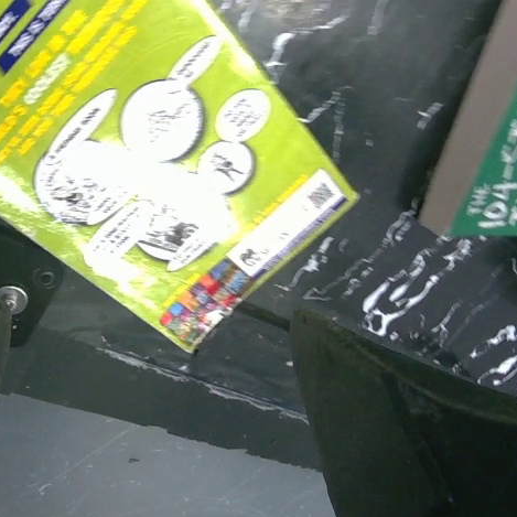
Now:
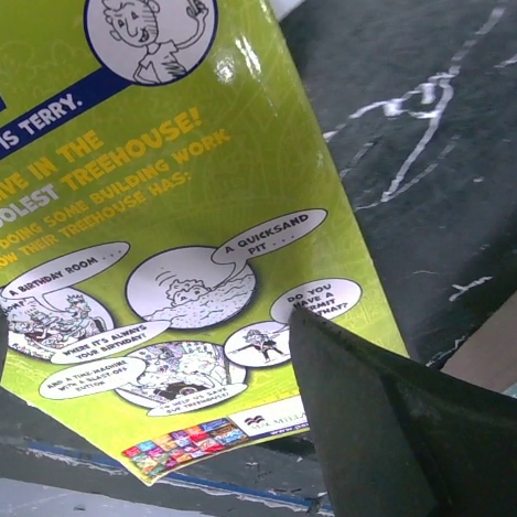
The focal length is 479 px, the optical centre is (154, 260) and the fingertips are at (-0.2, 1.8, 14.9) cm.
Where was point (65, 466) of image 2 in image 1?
[134, 376]
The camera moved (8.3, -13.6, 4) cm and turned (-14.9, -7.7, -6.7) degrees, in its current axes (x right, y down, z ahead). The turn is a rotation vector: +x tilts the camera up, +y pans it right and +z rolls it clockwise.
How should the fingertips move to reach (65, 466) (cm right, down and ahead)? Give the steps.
Same point in image 1: (134, 376)
Lens distortion: small
With the camera's turn undone = (134, 376) rotated by (14.9, 7.7, 6.7) degrees = (193, 250)
Disparity in y = 250 - 466 = -216 px
Pixels from centre = 250 - 260 = -10 px
Depth = (focal length × move down - pixels from centre × move ahead) / disparity = (479 × (-13.6) - (-10) × 4) / (-216) = (-6514.4 - (-40)) / (-216) = -6474.4 / (-216) = 30.0 cm
Right of the camera ≈ -5.6 cm
Down from the camera ≈ 13.1 cm
From the fingertips = (right, down, depth) - fingertips = (-5.6, 13.1, 30.0) - (-0.2, 1.8, 14.9) = (-5.4, 11.3, 15.1) cm
If I closed now, would that point be between the fingertips? no
